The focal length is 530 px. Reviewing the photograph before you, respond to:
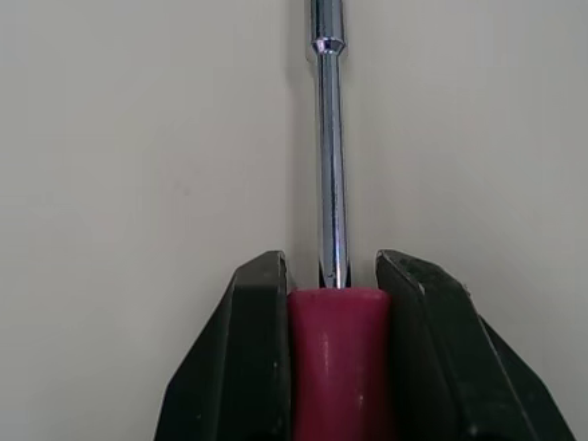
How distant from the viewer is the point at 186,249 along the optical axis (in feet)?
0.34

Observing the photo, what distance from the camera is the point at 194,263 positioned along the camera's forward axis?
10.4 cm

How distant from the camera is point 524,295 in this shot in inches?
4.10

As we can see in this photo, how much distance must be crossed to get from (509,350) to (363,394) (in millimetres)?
21

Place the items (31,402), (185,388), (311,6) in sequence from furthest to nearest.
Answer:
(311,6)
(31,402)
(185,388)

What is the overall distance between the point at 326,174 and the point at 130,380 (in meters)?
0.05

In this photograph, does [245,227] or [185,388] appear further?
[245,227]

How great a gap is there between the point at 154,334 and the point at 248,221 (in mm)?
28

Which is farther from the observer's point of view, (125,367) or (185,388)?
(125,367)

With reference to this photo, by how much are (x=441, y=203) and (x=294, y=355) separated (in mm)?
50

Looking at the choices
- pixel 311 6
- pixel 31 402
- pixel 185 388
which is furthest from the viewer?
pixel 311 6

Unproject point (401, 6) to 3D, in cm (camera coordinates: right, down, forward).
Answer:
(2.7, -5.4, 13.1)

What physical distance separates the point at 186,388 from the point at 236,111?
0.07m

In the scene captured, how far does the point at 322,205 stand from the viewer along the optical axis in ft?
0.33

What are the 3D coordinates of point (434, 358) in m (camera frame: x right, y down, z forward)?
(0.017, 0.017, 0.065)

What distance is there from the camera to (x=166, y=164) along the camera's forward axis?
0.11 metres

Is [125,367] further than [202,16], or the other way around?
[202,16]

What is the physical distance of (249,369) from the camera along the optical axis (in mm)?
63

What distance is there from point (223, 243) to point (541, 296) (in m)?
0.06

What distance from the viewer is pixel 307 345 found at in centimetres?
7.9

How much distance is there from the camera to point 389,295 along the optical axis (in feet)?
0.28

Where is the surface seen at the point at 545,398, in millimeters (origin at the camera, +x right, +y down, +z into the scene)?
(30, 21, 63)

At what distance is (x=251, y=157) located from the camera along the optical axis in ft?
0.37
